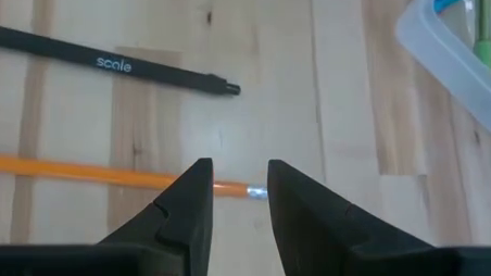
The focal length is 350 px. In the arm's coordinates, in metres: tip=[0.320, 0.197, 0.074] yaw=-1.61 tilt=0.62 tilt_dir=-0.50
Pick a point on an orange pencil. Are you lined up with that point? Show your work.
Orange pencil: at (45, 166)
Where the gripper would land, going straight down: (176, 174)
Error right in the image ~ -0.067 m
Error up in the image ~ 0.002 m
Image right, in the arm's axes = (cos(yaw), sin(yaw)) = (cos(-1.61), sin(-1.61)) = (-0.039, -0.999)
Image up, in the arm's axes = (-sin(yaw), cos(yaw)) = (0.999, -0.039)
Move = error right * image right + error up * image up = -0.067 * (-0.039, -0.999) + 0.002 * (0.999, -0.039) = (0.005, 0.067) m
New position = tip + move = (0.320, 0.197) + (0.005, 0.067) = (0.325, 0.264) m
Distance to move = sqrt(0.005**2 + 0.067**2) = 0.067 m
Lined up (within 0.02 m)? 0.067 >= 0.02, so no
